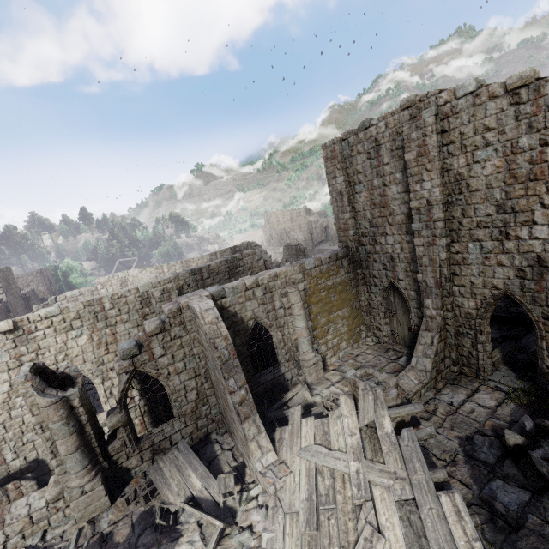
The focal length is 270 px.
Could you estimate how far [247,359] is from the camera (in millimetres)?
12930

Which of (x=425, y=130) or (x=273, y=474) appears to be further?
(x=425, y=130)

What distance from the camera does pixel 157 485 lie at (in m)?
9.38

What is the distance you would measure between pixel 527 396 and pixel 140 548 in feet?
46.4

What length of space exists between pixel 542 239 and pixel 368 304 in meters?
8.67

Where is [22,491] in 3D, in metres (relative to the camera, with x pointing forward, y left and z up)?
(11.80, 10.83, -9.31)

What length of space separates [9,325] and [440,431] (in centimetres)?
1726

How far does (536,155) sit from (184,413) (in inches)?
614

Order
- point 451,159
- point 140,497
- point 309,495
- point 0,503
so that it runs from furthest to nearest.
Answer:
1. point 0,503
2. point 451,159
3. point 140,497
4. point 309,495

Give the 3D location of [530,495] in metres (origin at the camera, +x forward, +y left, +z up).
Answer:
(7.32, -6.83, -5.89)

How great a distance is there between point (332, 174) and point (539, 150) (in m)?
8.72

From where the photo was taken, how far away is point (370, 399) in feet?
29.4

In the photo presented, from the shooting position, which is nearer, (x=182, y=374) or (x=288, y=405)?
(x=182, y=374)

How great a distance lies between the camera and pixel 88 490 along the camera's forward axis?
929 centimetres

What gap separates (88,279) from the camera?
49562 millimetres

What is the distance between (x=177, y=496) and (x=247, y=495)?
2.35 metres

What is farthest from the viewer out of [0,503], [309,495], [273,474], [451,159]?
[0,503]

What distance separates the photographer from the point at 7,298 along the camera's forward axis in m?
22.4

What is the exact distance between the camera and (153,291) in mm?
13953

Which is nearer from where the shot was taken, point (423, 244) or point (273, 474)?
point (273, 474)

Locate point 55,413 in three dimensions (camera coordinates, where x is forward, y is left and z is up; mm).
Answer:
(8844, 7061, -4491)

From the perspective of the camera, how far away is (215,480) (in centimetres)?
937

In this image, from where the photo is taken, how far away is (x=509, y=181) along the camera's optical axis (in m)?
9.30
